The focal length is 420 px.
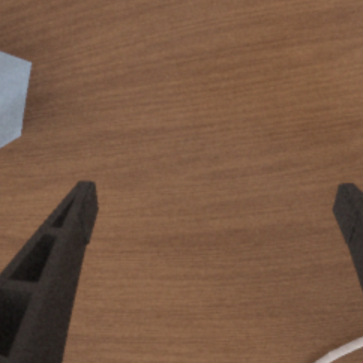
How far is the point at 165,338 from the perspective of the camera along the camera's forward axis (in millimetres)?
255

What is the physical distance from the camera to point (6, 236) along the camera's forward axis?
0.251 meters

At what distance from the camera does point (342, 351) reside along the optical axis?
22.5 cm

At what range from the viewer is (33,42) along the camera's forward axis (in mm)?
191

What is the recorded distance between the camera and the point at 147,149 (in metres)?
0.201
